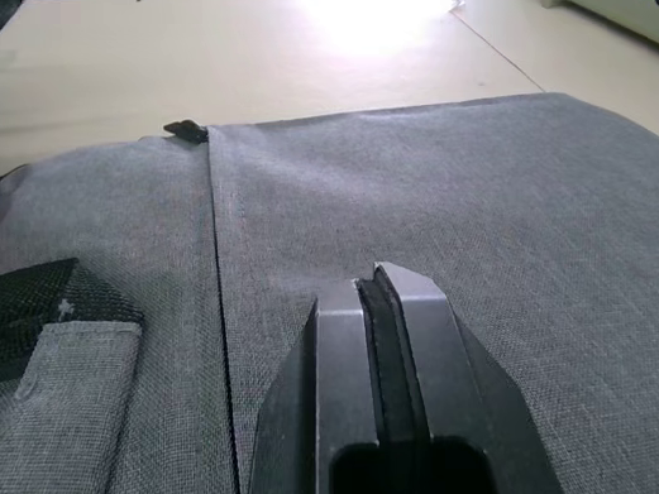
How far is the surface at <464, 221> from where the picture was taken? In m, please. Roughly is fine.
0.15 m, roughly.
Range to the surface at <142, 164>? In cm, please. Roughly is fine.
Somewhere near 19 cm.
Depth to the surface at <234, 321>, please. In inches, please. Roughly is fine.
Depth: 5 in.
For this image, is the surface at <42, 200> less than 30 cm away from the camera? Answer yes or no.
Yes
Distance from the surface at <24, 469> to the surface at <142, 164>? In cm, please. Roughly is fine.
Around 12 cm, point to point.
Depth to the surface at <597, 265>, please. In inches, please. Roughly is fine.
It's about 5 in away.
